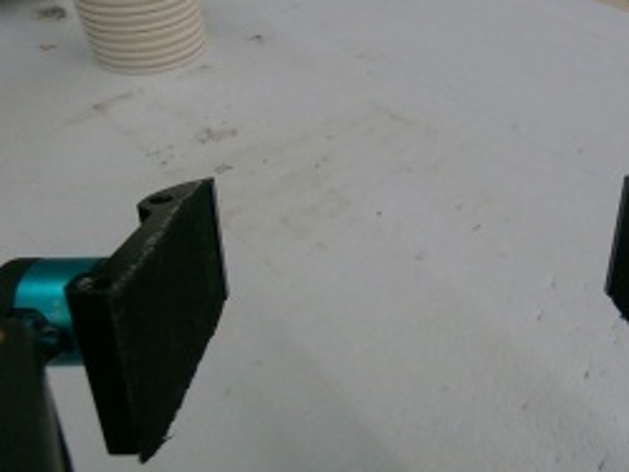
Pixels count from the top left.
depth reading for point (610, 314) ... 20.4 centimeters
camera depth of point (167, 137) ... 30.2 centimeters
straight-line distance point (612, 71) to point (511, 271) ... 20.0 centimeters
point (370, 21) range from camera ... 39.8 centimeters
point (167, 137) to point (370, 21) dist ... 18.4 centimeters
